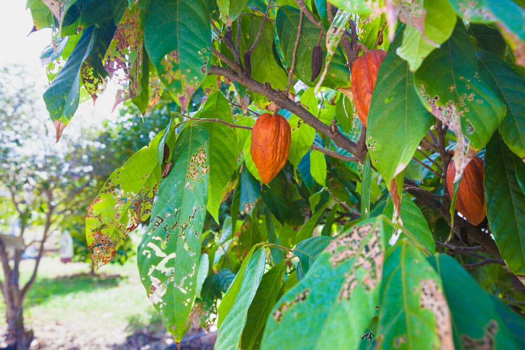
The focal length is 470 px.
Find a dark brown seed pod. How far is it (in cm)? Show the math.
Location: (316, 62)
Edge pixels: (313, 82), (318, 45)
Apparent span = sqrt((318 - 313)**2 + (82 - 45)**2) = 37 px
Physical span ~ 7.2 cm
Depth = focal length * physical span / apparent span = 470 * 7.2 / 37 = 91.5 cm
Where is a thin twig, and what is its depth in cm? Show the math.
Location: (294, 52)
Edge pixels: (287, 93), (302, 12)
Apparent span = sqrt((302 - 287)**2 + (93 - 12)**2) = 82 px
Physical span ~ 16.2 cm
Depth = focal length * physical span / apparent span = 470 * 16.2 / 82 = 92.9 cm
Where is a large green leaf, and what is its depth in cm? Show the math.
Location: (176, 232)
Edge pixels: (167, 328), (193, 125)
Apparent span = sqrt((193 - 167)**2 + (328 - 125)**2) = 205 px
Physical span ~ 35.3 cm
Depth = focal length * physical span / apparent span = 470 * 35.3 / 205 = 80.9 cm
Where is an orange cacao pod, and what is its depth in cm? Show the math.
Location: (365, 80)
Edge pixels: (361, 122), (371, 50)
Apparent span = sqrt((371 - 361)**2 + (122 - 50)**2) = 73 px
Physical span ~ 12.4 cm
Depth = focal length * physical span / apparent span = 470 * 12.4 / 73 = 79.8 cm
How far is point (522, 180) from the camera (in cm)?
82.6
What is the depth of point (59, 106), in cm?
84.8
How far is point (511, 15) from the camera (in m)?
0.528
